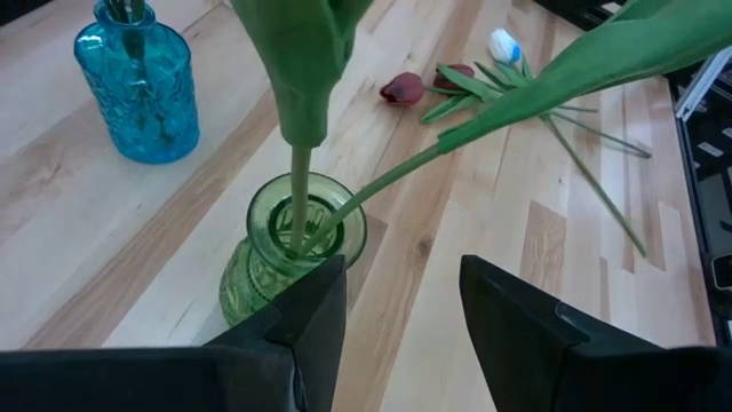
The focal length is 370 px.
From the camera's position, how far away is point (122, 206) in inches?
10.29

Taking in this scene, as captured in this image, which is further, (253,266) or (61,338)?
(61,338)

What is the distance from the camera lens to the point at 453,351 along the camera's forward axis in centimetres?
28.8

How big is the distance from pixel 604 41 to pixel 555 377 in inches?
3.11

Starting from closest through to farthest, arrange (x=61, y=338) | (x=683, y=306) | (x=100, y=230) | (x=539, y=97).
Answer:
1. (x=539, y=97)
2. (x=61, y=338)
3. (x=100, y=230)
4. (x=683, y=306)

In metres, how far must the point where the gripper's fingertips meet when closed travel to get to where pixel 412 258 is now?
0.210

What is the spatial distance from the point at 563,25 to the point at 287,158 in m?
0.578

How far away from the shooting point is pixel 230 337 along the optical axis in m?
0.062

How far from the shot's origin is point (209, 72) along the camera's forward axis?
0.343 metres

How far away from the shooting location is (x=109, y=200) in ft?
0.854

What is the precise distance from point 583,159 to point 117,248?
499 millimetres

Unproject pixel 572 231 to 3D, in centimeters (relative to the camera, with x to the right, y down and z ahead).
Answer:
(21.7, 2.4, 39.4)

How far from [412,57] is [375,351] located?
13.64 inches

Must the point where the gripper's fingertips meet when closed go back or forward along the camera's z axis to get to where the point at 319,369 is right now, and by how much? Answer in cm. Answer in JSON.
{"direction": "back", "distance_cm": 3.5}

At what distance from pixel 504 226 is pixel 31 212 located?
1.244 feet

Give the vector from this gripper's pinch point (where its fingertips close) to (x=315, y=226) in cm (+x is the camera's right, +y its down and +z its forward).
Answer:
(-3.4, -1.2, 5.0)

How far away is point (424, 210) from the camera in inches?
13.61

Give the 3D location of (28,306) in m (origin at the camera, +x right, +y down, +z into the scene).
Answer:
(-0.203, 0.057, 0.217)

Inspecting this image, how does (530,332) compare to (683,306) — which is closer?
(530,332)

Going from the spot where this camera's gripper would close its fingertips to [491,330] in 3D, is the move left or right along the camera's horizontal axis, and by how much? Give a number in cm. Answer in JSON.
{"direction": "right", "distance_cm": 1.8}

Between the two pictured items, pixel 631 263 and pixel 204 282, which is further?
pixel 631 263

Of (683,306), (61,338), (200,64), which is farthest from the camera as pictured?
(683,306)

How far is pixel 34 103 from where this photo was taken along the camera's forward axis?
27.7 centimetres

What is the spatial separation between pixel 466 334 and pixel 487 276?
0.231 metres

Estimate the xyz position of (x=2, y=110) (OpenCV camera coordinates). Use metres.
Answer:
(-0.267, -0.072, 0.267)

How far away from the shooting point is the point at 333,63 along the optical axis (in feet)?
0.211

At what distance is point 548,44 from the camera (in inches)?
22.97
